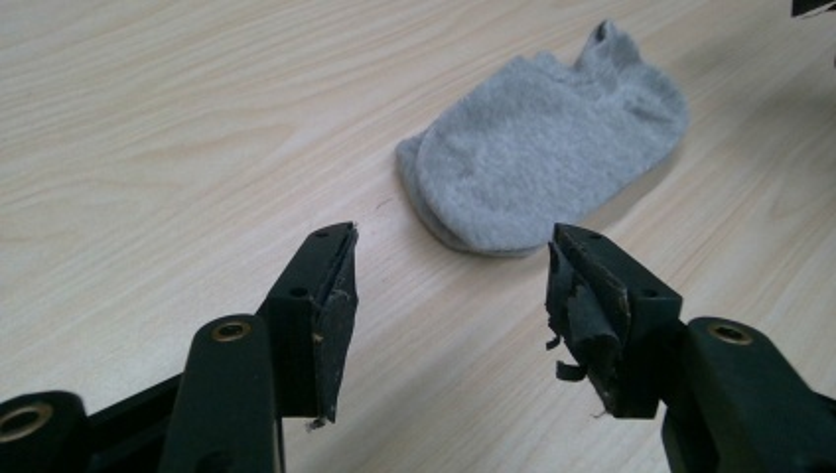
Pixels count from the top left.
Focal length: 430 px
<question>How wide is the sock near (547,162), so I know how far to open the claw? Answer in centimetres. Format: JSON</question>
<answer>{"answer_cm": 7.5}</answer>
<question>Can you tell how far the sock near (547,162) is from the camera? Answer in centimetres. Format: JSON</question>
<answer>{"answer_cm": 19.1}</answer>
